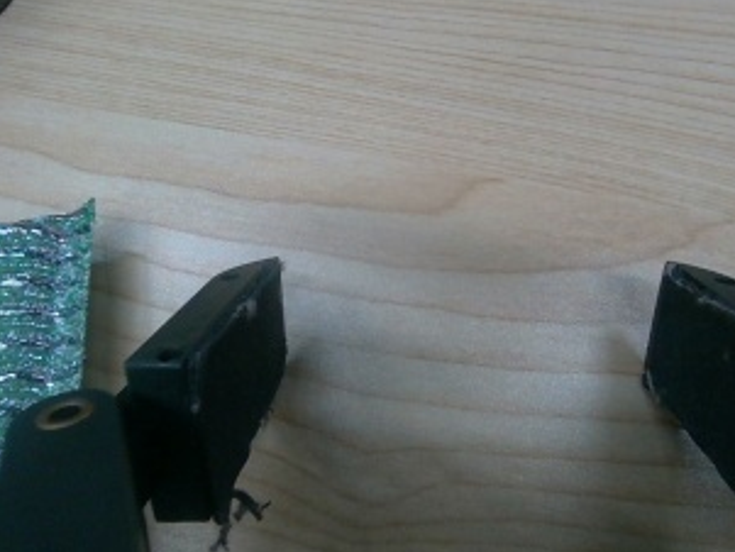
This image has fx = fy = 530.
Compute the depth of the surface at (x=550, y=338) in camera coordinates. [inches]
Approx. 4.1 inches
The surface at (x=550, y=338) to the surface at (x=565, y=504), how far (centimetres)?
Approx. 3.1 centimetres
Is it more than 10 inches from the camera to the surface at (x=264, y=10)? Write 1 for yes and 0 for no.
0
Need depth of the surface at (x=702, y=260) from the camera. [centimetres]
Approx. 11.0 centimetres
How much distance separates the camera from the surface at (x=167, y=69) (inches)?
Approx. 6.0 inches
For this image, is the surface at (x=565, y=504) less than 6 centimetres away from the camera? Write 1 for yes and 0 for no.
0
